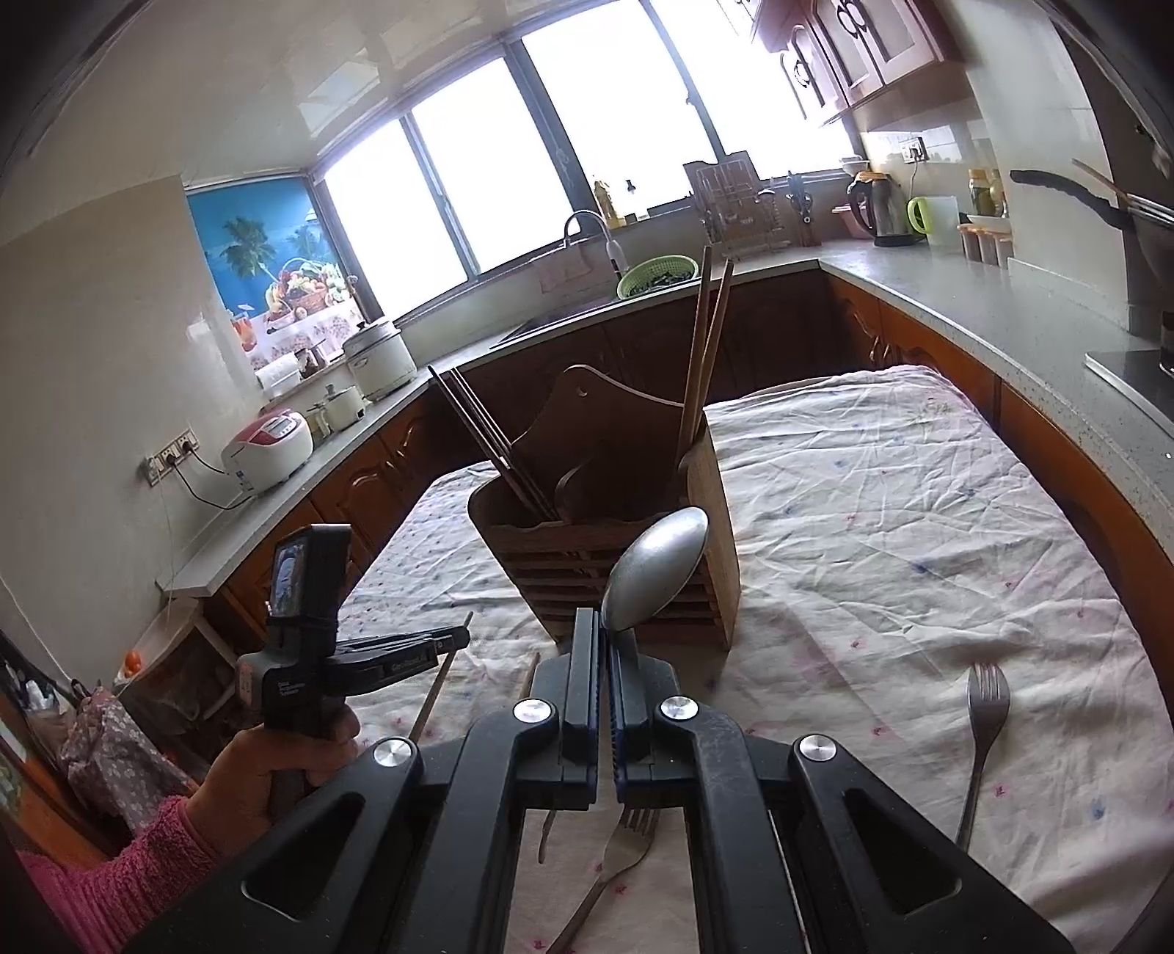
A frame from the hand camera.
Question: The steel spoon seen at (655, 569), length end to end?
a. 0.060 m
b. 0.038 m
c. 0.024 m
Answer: b.

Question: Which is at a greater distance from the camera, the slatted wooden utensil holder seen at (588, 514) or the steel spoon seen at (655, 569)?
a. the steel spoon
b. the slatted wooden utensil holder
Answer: b.

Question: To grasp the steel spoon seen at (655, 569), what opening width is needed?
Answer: 0.016 m

